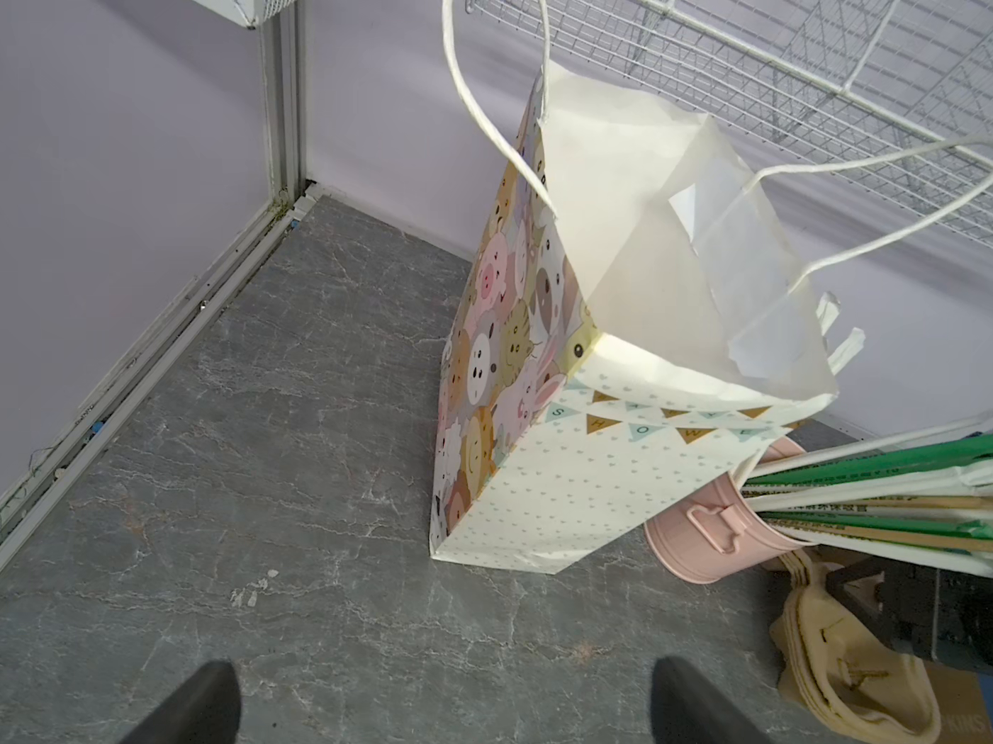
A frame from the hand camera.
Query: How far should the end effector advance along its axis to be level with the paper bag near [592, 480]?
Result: Around 16.7 centimetres forward.
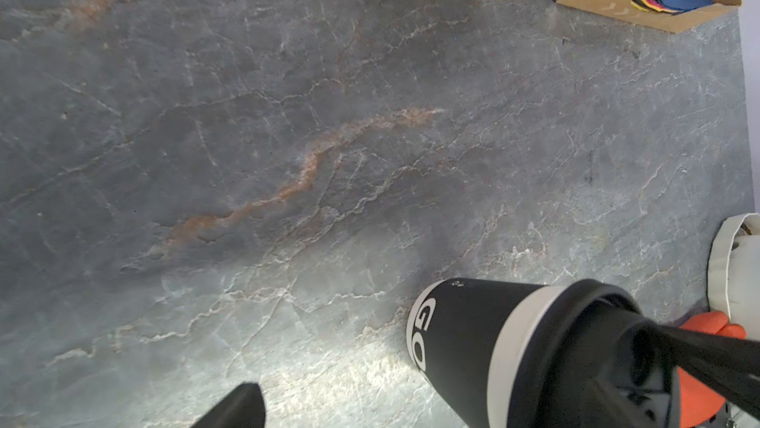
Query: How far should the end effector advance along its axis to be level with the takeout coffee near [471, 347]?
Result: Around 4.7 centimetres forward.
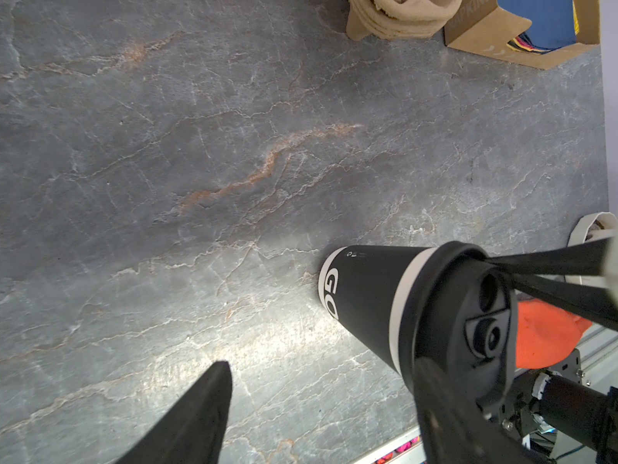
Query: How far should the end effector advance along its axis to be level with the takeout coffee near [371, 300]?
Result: Around 6.2 centimetres forward.
